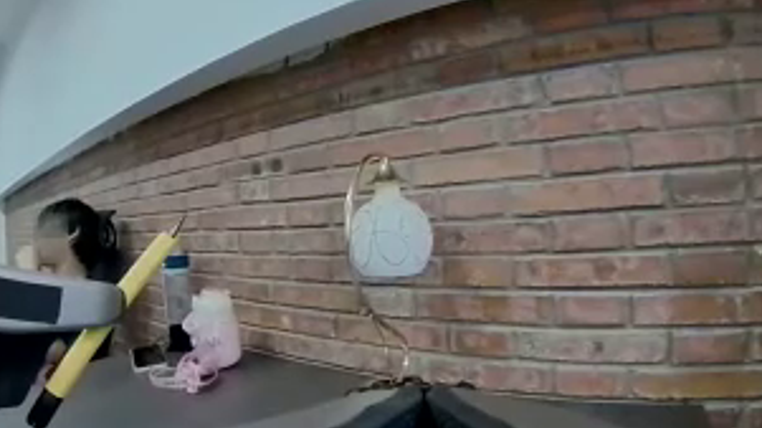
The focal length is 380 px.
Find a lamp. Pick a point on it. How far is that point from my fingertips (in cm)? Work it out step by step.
Where the fingertips would meet: pixel (408, 379), depth ≈ 10.7 cm
Lamp: pixel (386, 234), depth ≈ 53.6 cm
Ahead = object depth − fingertip depth = 53.6 − 10.7 = 42.9 cm
Right of the fingertips ≈ -5.9 cm
Down from the fingertips ≈ -0.3 cm
Total distance = √(ahead² + right² + down²) = √(42.9² + (-5.9)² + (-0.3)²) = 43.3 cm
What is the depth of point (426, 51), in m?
0.675
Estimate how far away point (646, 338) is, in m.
0.509
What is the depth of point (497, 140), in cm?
61.8
